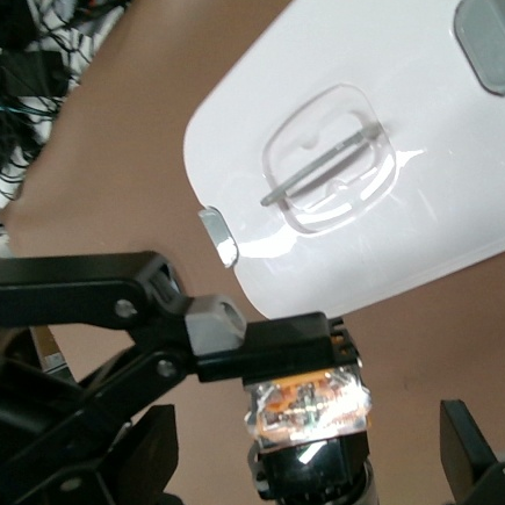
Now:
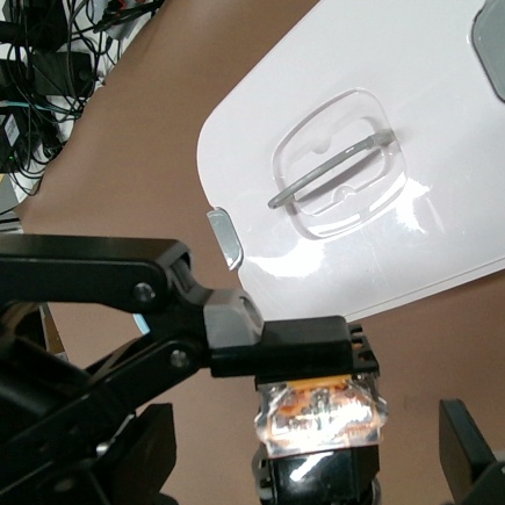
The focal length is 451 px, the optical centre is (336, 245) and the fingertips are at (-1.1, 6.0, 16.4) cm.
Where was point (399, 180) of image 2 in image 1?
[390, 172]
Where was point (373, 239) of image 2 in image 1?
[366, 231]
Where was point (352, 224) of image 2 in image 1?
[345, 217]
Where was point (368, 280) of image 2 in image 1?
[364, 271]
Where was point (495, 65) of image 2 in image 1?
[478, 56]
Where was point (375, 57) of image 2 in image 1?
[359, 51]
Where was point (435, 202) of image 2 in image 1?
[426, 192]
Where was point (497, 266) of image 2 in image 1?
[490, 251]
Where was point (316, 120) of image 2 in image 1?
[303, 115]
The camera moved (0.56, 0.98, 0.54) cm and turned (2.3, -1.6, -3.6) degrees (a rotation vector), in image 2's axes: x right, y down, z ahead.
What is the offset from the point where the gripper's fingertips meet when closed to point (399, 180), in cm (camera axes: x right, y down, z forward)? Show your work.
In image 1: (390, 172)
Lens distortion: small
Without the rotation = (390, 172) rotated by (-2.3, 1.6, 3.6) degrees = (406, 194)
Disparity in y = 194 - 180 = 14 px
Pixels from centre = 194 - 245 = -51 px
Depth = (focal length × move down - pixels from centre × move ahead) / disparity = (451 × 0.98 - (-51) × 0.54) / 14 = (441.98 - (-27.54)) / 14 = 469.52 / 14 = 33.5 cm
Right of the camera = (x - centre x) × depth / focal length = (399 - 336) × 33.5 / 451 = 4.7 cm
Down from the camera = (y - centre y) × depth / focal length = (180 - 245) × 33.5 / 451 = -4.8 cm
Offset = (right, down, depth) - fingertips = (4.7, -4.8, 33.5) - (-1.1, 6.0, 16.4) = (5.8, -10.8, 17.1) cm
Between the fingers? no
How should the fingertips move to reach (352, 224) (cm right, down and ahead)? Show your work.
In image 1: (345, 217)
Lens distortion: small
Without the rotation = (345, 217) rotated by (-2.3, 1.6, 3.6) degrees = (359, 236)
Disparity in y = 236 - 224 = 12 px
Pixels from centre = 236 - 245 = -9 px
Depth = (focal length × move down - pixels from centre × move ahead) / disparity = (451 × 0.98 - (-9) × 0.54) / 12 = (441.98 - (-4.86)) / 12 = 446.84 / 12 = 37.2 cm
Right of the camera = (x - centre x) × depth / focal length = (352 - 336) × 37.2 / 451 = 1.3 cm
Down from the camera = (y - centre y) × depth / focal length = (224 - 245) × 37.2 / 451 = -1.7 cm
Offset = (right, down, depth) - fingertips = (1.3, -1.7, 37.2) - (-1.1, 6.0, 16.4) = (2.4, -7.7, 20.8) cm
Between the fingers? no
